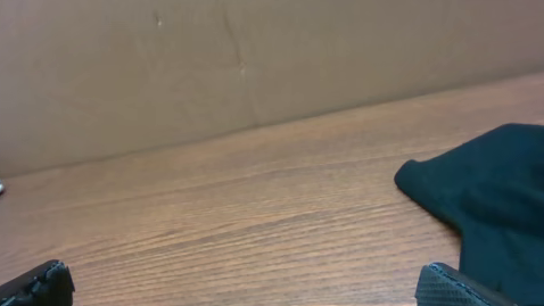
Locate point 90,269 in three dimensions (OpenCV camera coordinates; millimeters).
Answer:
(-210, 135, 413)

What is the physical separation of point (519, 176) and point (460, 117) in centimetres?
16.5

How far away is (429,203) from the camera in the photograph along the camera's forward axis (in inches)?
14.40

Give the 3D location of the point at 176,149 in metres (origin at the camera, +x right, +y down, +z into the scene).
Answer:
(-0.172, -0.006, 0.656)

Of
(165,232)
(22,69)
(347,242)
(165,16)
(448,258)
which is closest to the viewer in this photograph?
(448,258)

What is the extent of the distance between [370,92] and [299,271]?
1.183 feet

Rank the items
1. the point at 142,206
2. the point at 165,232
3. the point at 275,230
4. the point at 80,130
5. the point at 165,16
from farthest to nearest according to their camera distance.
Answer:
the point at 80,130 → the point at 165,16 → the point at 142,206 → the point at 165,232 → the point at 275,230

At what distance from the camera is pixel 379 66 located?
581 millimetres

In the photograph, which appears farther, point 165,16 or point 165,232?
point 165,16

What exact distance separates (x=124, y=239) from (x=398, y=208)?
32.3 cm

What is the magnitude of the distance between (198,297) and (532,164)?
34.0 centimetres

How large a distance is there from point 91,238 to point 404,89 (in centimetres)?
51.1

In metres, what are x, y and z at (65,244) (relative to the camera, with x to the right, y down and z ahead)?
(-0.275, 0.122, 0.472)

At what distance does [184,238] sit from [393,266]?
8.95 inches

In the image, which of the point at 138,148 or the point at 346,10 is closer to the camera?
the point at 346,10

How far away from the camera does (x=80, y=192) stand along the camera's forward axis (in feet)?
1.962

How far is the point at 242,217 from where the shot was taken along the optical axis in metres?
0.430

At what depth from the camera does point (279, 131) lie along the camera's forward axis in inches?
24.20

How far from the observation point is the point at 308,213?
410 millimetres

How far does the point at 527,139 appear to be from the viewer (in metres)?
0.407

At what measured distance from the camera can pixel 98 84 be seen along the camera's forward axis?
615 mm

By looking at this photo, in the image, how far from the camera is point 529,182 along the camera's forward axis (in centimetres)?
34.8

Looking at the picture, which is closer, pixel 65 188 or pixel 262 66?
pixel 262 66
